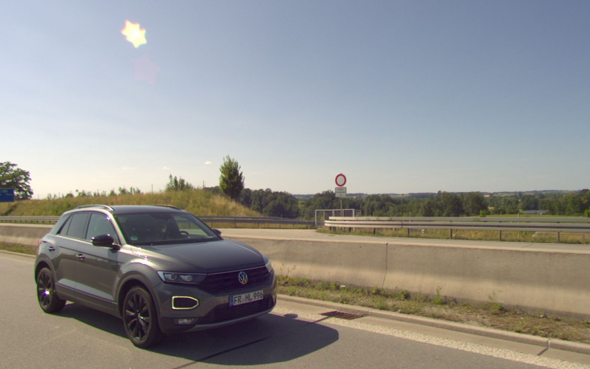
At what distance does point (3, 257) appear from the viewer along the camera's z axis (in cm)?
1599

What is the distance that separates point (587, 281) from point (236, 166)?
4140 centimetres

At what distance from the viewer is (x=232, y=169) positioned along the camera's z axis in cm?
4590

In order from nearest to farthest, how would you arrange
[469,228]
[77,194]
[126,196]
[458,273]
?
[458,273] → [469,228] → [126,196] → [77,194]

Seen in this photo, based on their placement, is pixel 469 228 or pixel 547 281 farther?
pixel 469 228

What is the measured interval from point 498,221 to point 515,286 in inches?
501

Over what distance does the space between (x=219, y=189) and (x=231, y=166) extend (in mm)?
2709

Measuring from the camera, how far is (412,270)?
6920 millimetres

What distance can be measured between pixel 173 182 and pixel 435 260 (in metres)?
49.5

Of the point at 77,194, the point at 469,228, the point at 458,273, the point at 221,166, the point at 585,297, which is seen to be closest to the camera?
the point at 585,297

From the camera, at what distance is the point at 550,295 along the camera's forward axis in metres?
5.67

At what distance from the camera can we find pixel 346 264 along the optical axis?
7651 mm

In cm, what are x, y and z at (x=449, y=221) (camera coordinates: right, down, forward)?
(668, 154, 1877)

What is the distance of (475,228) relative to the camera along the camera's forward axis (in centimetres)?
1789

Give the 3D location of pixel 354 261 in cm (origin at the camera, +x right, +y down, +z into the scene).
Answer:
(106, 133, 762)

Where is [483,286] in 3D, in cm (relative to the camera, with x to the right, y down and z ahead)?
(270, 142, 618)

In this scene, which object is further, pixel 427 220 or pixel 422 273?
pixel 427 220

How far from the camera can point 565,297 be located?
5522 mm

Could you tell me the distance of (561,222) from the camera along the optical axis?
53.0 ft

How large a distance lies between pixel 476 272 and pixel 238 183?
3965cm

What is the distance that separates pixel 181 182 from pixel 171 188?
1.63 m

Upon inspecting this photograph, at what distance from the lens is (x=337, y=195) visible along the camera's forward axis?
2565 centimetres

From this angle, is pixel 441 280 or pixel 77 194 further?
pixel 77 194
